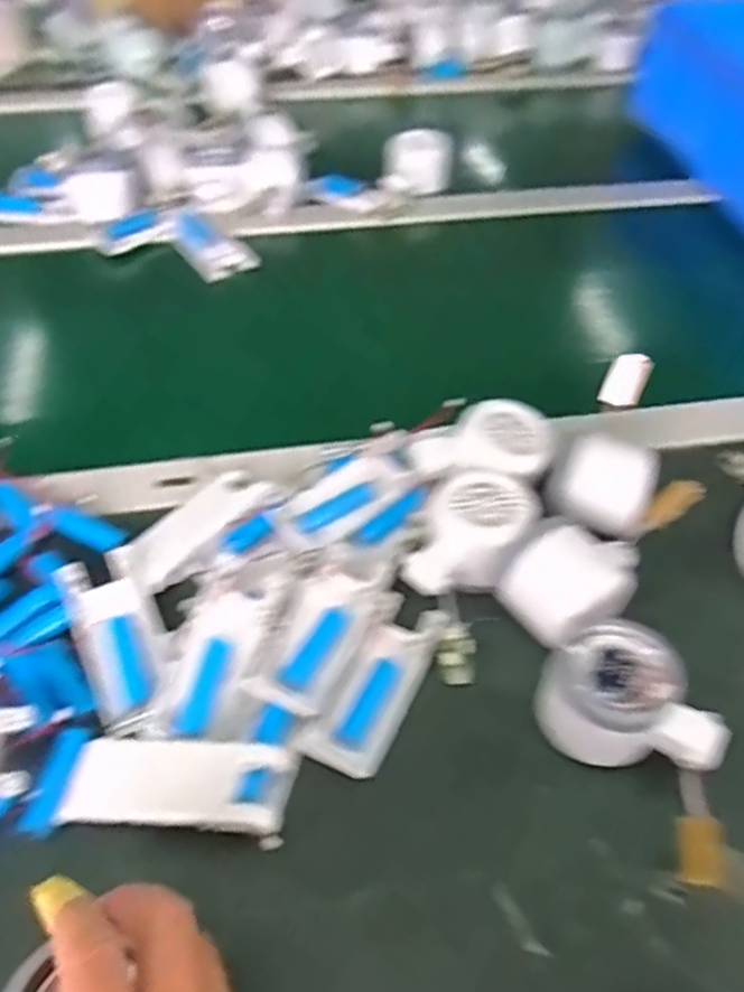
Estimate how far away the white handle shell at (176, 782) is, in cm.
36.7
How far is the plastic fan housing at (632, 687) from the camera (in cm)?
38.8
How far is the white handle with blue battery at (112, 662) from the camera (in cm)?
41.2
